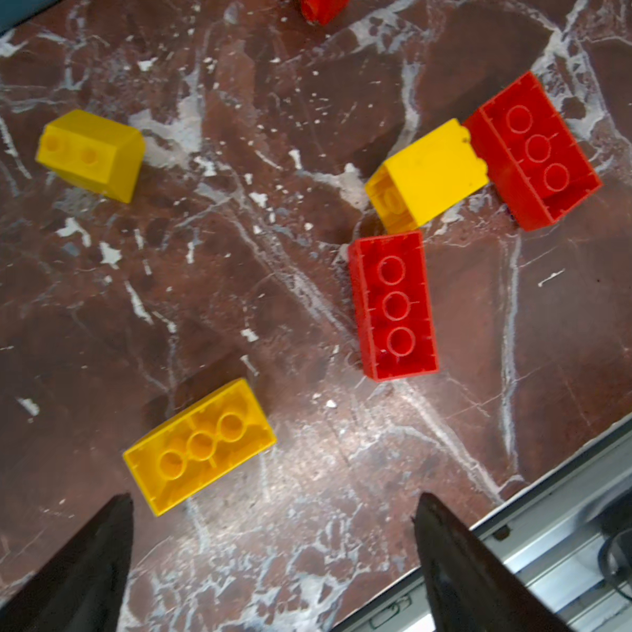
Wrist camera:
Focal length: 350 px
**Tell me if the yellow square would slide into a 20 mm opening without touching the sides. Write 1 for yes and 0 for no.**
0

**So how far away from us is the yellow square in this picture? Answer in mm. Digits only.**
160

